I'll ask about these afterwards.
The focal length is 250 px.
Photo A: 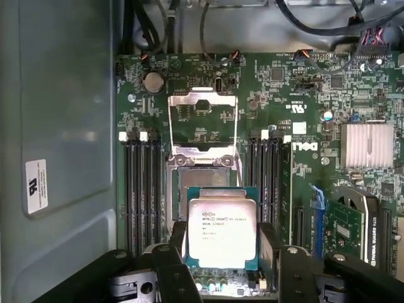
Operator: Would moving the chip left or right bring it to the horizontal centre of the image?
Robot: left
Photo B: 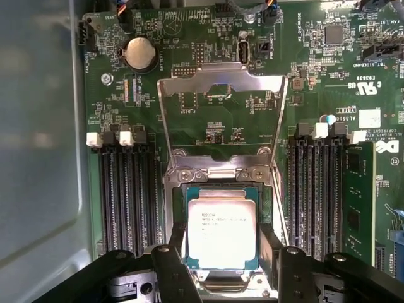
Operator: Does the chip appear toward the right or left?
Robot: right
